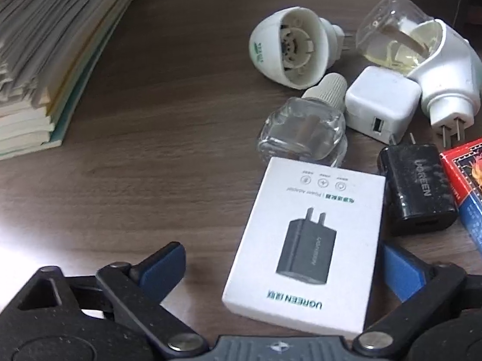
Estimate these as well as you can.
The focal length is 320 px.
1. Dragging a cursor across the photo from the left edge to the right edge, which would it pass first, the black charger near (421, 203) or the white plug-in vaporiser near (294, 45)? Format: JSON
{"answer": "the white plug-in vaporiser"}
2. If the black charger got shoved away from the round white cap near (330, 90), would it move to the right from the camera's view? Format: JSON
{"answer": "yes"}
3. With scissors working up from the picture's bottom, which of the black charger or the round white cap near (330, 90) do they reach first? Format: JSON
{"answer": "the black charger"}
